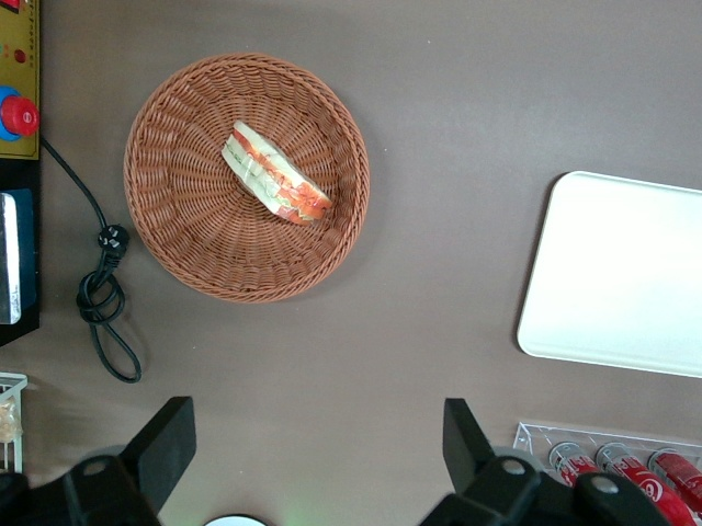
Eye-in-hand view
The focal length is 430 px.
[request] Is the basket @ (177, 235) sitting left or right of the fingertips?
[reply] left
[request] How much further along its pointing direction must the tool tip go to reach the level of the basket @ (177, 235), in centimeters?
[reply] 39.3 centimeters
